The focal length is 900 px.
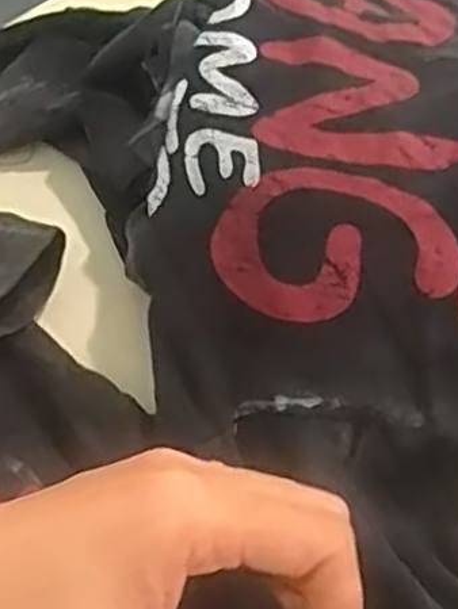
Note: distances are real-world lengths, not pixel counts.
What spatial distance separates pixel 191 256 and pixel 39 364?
0.104 meters

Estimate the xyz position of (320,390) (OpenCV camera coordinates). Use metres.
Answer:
(0.042, 0.040, 0.429)

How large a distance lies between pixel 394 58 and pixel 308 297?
135 millimetres

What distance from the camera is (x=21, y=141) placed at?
0.542 metres

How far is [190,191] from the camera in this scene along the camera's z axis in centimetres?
45.6

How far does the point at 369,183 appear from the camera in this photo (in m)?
0.429

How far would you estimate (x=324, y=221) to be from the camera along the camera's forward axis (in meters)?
0.429

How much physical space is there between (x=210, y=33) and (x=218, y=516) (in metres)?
0.303

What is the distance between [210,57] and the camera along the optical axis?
0.456m

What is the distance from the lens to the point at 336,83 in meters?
0.451

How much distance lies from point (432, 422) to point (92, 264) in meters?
0.215

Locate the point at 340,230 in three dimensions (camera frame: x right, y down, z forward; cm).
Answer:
(5.2, -3.5, 42.6)

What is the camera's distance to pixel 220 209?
453mm

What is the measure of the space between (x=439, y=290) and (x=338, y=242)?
52mm

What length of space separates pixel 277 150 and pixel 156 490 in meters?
0.246

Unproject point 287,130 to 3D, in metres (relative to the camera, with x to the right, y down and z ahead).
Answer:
(0.028, -0.086, 0.442)

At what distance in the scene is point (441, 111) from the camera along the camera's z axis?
447 millimetres

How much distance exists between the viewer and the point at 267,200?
1.435ft
